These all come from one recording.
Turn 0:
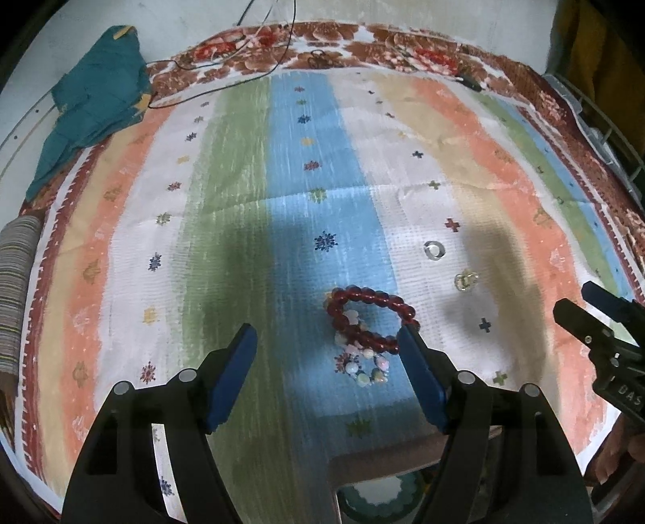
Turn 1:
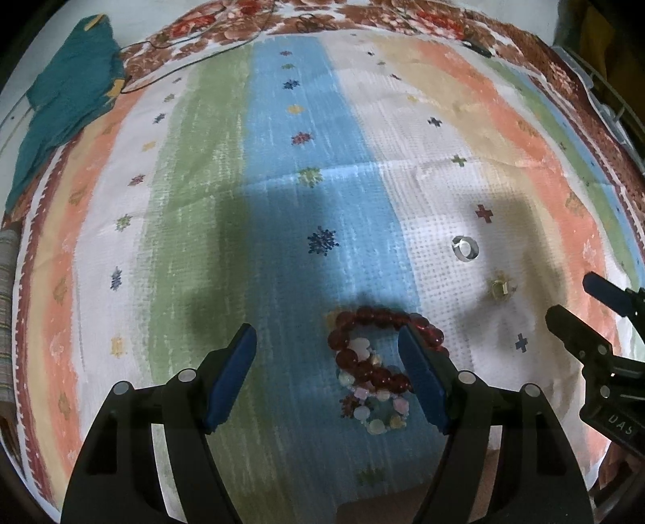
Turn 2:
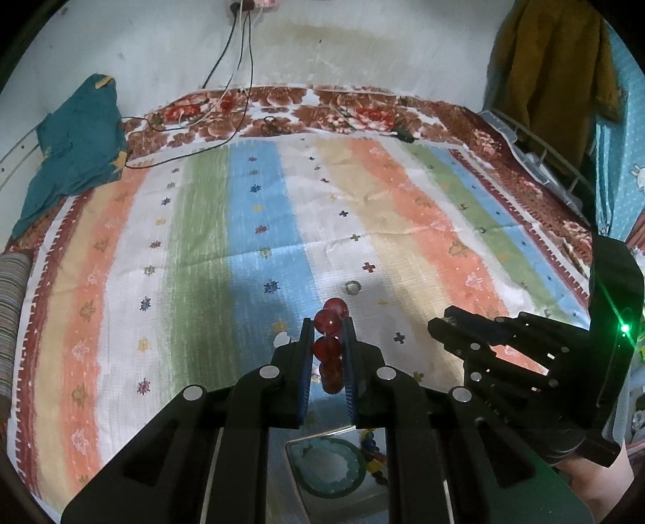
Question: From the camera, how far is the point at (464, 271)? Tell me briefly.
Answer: Estimated at 15.4 in.

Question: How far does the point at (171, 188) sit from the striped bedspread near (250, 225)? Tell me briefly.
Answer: About 9.1 in apart.

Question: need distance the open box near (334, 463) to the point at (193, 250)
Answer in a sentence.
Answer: I get 13.7 in.

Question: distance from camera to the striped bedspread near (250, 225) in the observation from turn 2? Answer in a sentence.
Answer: It's about 15.5 in away.

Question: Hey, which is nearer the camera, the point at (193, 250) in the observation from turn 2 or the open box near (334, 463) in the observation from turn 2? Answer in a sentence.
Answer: The nearer one is the open box near (334, 463) in the observation from turn 2.

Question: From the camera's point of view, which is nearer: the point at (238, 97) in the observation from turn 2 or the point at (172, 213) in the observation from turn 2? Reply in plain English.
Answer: The point at (172, 213) in the observation from turn 2, it seems.

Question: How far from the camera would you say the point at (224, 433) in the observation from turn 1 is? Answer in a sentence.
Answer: I'd estimate 5.0 in.

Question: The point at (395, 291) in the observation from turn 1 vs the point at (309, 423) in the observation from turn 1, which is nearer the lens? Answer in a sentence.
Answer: That would be the point at (309, 423) in the observation from turn 1.

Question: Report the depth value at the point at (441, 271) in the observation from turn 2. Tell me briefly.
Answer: About 15.0 in from the camera.

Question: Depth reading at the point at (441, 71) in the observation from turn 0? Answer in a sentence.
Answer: It's about 19.4 in away.

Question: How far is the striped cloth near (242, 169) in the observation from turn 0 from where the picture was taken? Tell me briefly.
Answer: 11.4 in or so.

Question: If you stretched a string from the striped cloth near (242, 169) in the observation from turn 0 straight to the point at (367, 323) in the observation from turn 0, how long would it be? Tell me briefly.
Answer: About 9.4 in, straight-line.

